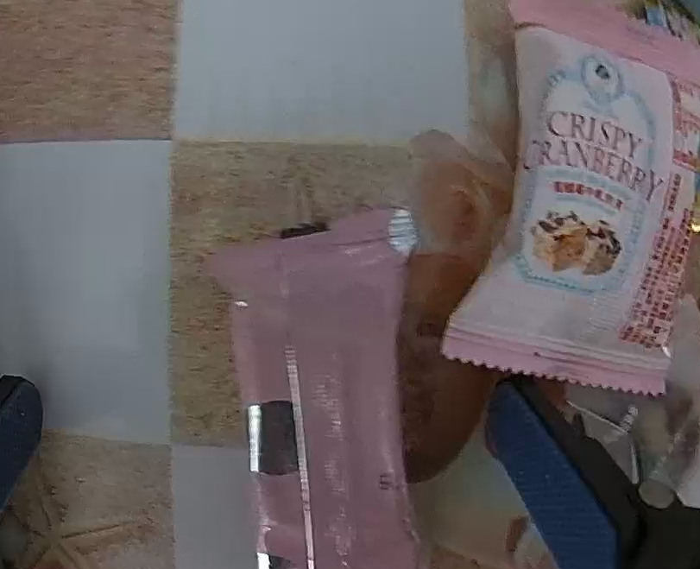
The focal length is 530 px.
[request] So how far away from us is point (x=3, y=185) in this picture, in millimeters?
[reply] Maybe 98 millimeters.
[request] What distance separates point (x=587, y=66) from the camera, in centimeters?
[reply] 9.8 centimeters, roughly.
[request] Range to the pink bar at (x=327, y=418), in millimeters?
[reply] Around 103 millimeters.
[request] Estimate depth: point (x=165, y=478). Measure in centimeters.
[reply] Point (x=165, y=478) sits about 11.2 centimeters away.
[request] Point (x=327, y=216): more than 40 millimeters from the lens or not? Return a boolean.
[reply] true
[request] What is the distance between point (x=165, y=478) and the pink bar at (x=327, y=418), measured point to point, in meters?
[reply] Roughly 0.043 meters in a straight line.
